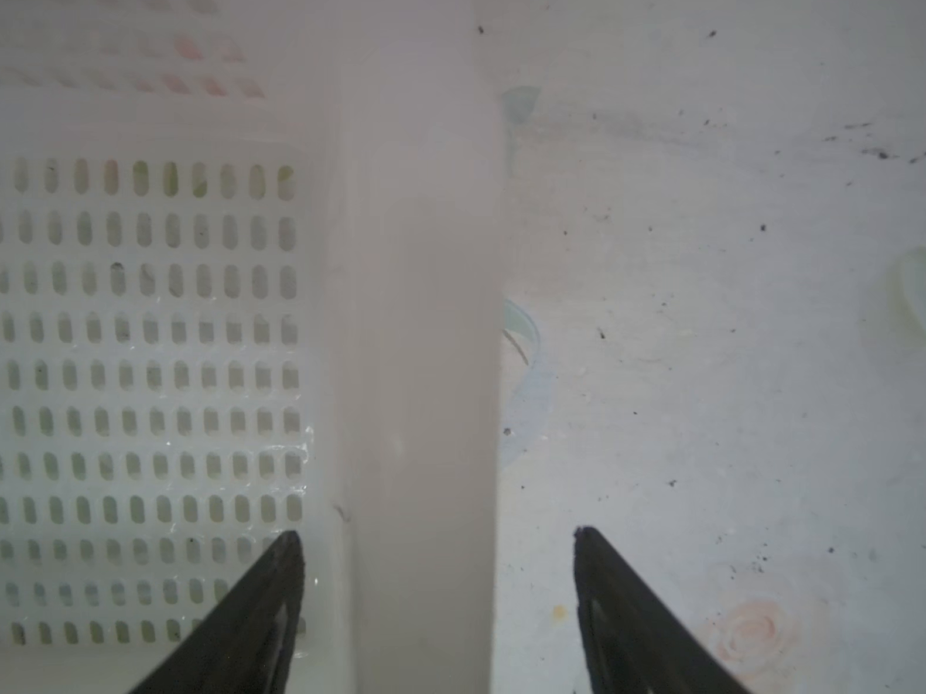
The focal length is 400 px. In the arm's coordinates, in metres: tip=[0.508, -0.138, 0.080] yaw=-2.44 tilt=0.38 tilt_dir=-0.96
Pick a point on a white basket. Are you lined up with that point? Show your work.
White basket: pixel (148, 236)
Spot straight below the gripper: (431, 453)
Gap right in the picture ≈ -0.100 m
Gap up in the picture ≈ 0.077 m
Picture right, in the arm's axes = (cos(yaw), sin(yaw)) = (cos(-2.44), sin(-2.44)) = (-0.764, -0.645)
Picture up, in the arm's axes = (-sin(yaw), cos(yaw)) = (0.645, -0.764)
Move = gap right × picture right + gap up × picture up = -0.100 × (-0.764, -0.645) + 0.077 × (0.645, -0.764) = (0.126, 0.006) m
Target = tip + move = (0.508, -0.138) + (0.126, 0.006) = (0.634, -0.132) m
Distance to move = √(0.126² + 0.006²) = 0.126 m
Lined up (within 0.02 m)? 0.126 ≥ 0.02, so no
